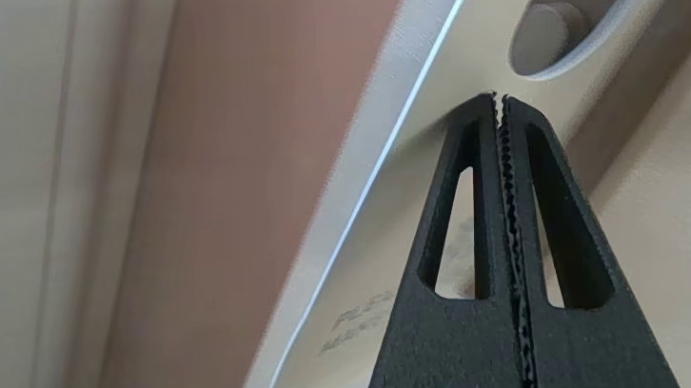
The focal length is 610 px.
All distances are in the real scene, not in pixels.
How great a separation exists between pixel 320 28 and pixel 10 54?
0.222 meters

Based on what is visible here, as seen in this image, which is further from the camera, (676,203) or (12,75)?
(12,75)

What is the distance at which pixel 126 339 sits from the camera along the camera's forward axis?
85.1cm

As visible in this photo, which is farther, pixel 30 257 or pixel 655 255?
pixel 30 257

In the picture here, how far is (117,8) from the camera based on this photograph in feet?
1.676

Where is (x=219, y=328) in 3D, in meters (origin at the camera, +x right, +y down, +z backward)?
(-0.126, 0.138, -0.673)

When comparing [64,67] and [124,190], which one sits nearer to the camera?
[64,67]

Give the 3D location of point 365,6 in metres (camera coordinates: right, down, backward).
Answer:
(0.015, -0.129, -0.416)

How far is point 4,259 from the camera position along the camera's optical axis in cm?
60.4

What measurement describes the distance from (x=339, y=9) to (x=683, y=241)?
31.7cm

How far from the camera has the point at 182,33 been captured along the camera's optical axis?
1.934 feet

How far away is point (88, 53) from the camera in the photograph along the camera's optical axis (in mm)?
514

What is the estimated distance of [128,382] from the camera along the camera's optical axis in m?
0.880

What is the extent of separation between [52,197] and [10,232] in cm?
4.4

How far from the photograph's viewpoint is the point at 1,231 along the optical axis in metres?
0.580

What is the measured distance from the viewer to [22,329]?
2.239 feet

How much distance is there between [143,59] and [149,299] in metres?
0.304
